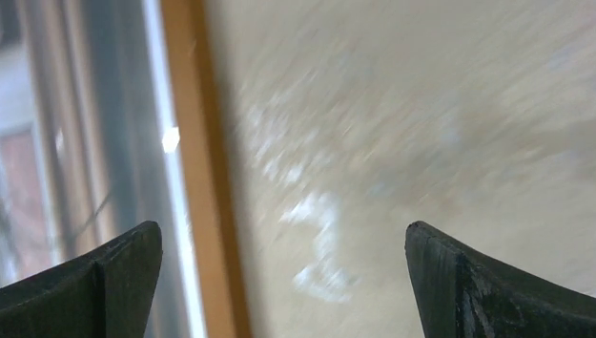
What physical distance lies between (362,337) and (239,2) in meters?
0.198

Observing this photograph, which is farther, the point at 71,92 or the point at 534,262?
the point at 71,92

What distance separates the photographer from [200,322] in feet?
0.828

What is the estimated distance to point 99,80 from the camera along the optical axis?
27.7 centimetres

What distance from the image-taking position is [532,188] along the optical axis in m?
0.190

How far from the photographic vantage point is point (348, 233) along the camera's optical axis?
0.220m

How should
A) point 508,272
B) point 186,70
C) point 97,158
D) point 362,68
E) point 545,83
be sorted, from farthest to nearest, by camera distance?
point 97,158 → point 186,70 → point 362,68 → point 545,83 → point 508,272

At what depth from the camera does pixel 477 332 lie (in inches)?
3.72

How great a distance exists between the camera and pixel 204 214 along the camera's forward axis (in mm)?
248

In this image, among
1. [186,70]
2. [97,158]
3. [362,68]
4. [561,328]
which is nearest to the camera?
[561,328]

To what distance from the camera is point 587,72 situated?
0.182m

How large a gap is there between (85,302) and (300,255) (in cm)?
14.9

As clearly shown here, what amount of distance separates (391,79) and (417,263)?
0.105 m

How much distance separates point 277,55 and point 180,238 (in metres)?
0.125

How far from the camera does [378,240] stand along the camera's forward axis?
21.5 cm

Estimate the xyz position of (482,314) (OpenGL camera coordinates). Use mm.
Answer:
(41, -33, -92)

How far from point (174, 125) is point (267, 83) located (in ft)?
0.215

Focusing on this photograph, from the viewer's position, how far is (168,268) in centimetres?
26.1

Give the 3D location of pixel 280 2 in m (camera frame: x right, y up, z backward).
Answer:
(-0.010, 0.091, -0.231)

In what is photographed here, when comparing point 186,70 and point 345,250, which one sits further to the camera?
point 186,70

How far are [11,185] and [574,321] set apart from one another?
35.9 cm

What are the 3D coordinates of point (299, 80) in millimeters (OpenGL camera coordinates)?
(1, 48, -228)

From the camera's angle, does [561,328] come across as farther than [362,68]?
No
